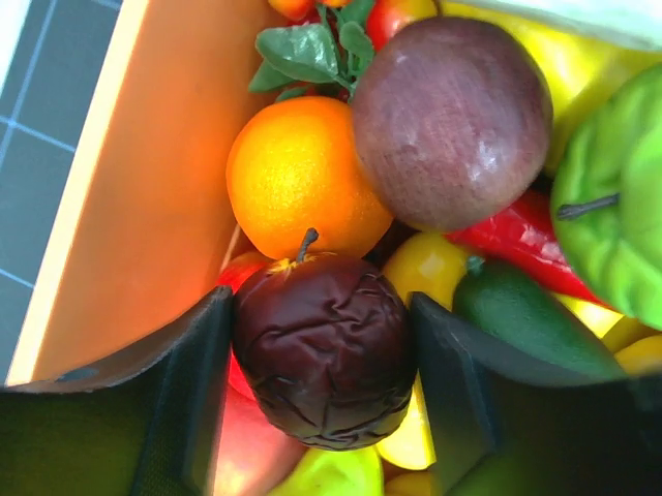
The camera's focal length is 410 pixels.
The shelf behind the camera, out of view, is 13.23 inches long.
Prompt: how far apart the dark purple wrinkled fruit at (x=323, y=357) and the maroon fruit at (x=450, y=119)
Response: 70 millimetres

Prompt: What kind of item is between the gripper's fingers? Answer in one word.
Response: Fruit

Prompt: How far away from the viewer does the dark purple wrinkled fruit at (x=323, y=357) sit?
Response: 108 millimetres

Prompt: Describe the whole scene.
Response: A gripper with dark fingers is reaching into an orange-sided box full of colourful fruit and vegetables that look artificial. Between its fingers is a dark, wrinkled fruit with a short stem, and around it are an orange, a purple round fruit, a green one and several red and yellow pieces. A dark tiled surface shows outside the box at the upper left.

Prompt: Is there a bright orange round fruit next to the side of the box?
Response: Yes, a bright orange round fruit sits by the side of the box.

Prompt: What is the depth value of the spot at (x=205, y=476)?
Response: 110 millimetres

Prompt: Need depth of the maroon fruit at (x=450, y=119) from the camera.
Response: 104 millimetres

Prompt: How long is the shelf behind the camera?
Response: 13.23 inches

